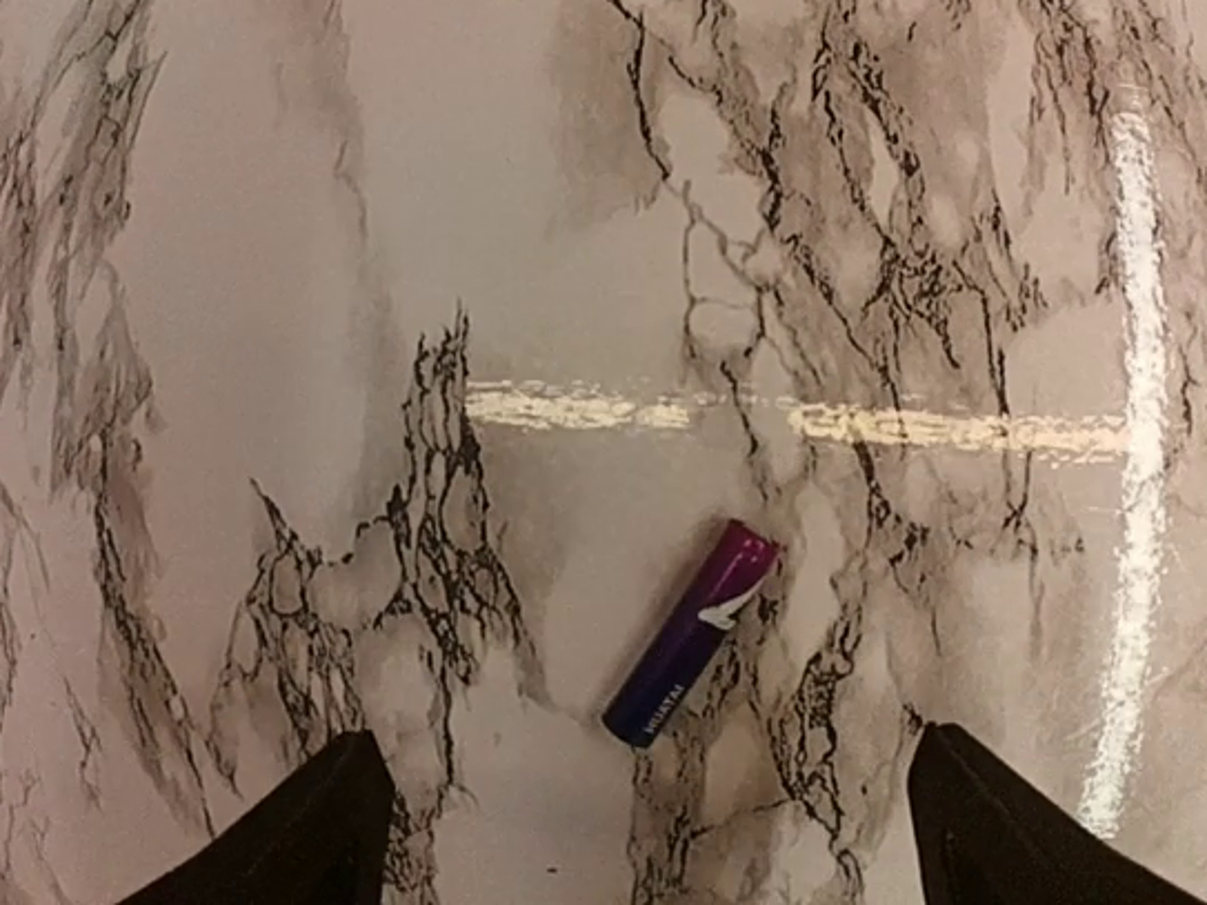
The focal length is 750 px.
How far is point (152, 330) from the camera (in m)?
0.150
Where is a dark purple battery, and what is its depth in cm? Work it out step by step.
Location: (732, 572)
Edges: (666, 621), (715, 653)
Size in the image = √((715 − 666)² + (653 − 621)²) = 59 px
Actual size ≈ 1.0 cm
Distance from the camera = focal length × actual size ÷ size in the image = 750 × 1.0 ÷ 59 = 12.7 cm
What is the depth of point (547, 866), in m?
0.128
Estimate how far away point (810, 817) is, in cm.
12.2
